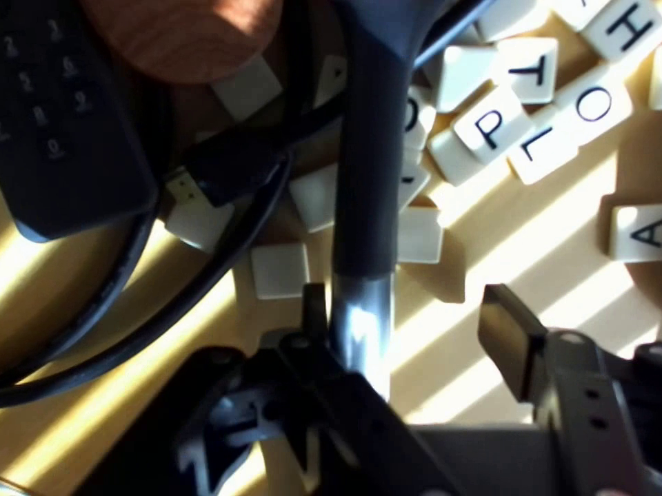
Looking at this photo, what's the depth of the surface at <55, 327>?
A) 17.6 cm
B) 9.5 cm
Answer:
A) 17.6 cm
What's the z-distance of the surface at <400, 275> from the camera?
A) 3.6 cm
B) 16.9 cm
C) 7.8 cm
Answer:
B) 16.9 cm
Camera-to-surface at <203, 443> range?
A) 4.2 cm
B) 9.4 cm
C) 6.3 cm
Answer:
B) 9.4 cm
